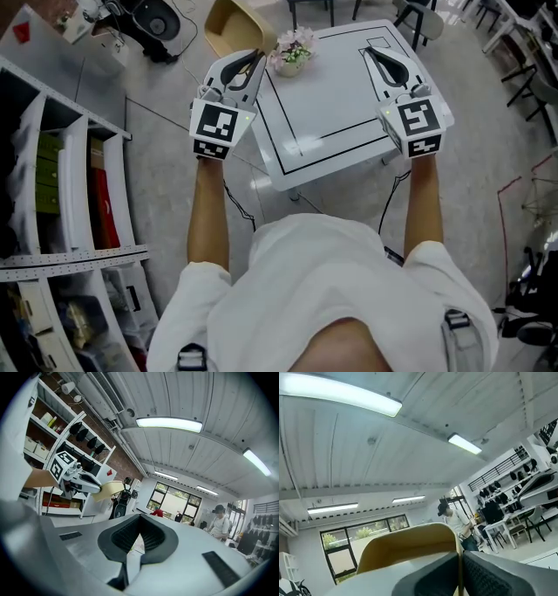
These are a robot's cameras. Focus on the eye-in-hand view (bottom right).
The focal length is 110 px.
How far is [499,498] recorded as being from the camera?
9.073 feet

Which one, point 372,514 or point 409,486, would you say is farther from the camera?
point 372,514

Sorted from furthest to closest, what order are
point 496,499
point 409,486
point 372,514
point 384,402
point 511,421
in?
point 372,514
point 409,486
point 496,499
point 511,421
point 384,402

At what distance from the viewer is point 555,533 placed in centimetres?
111.2

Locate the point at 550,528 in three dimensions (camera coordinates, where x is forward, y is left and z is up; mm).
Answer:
(1350, -2911, -1017)

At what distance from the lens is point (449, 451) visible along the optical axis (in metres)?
2.861

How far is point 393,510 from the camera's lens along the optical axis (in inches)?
205.44

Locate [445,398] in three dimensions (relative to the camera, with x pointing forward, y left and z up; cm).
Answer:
(155.4, -33.2, 132.1)

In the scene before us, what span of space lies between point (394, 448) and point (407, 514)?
148.84 inches

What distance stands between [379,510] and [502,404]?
5.282 m

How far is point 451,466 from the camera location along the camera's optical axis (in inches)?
140.50

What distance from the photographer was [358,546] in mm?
3910

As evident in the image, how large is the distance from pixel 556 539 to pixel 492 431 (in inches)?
115.57

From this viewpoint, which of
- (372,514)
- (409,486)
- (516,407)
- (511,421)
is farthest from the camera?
(372,514)

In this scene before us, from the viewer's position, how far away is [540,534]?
129.3 cm

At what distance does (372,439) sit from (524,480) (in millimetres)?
3577

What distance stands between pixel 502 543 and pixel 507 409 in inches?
141.32

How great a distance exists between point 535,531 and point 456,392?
359.2 cm

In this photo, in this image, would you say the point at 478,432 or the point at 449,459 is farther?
the point at 449,459

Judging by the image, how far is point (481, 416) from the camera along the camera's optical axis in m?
1.974

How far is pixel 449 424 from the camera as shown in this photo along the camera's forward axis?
206.2 centimetres

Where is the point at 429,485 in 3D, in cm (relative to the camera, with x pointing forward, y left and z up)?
(430.0, -41.3, -4.0)

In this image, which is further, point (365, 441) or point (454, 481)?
point (454, 481)
